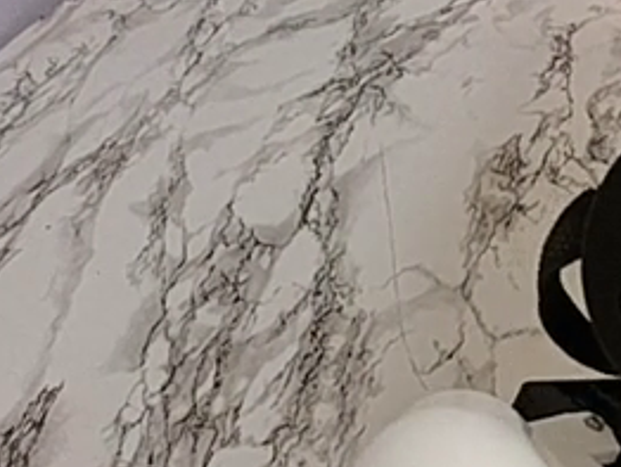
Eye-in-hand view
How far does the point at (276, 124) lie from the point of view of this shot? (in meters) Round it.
~0.53 m

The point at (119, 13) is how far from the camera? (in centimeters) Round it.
~71 cm

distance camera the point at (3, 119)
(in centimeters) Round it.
~61 cm

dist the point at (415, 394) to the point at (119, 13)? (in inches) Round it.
~19 in

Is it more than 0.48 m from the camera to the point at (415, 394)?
no

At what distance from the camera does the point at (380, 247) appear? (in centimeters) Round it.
~44 cm

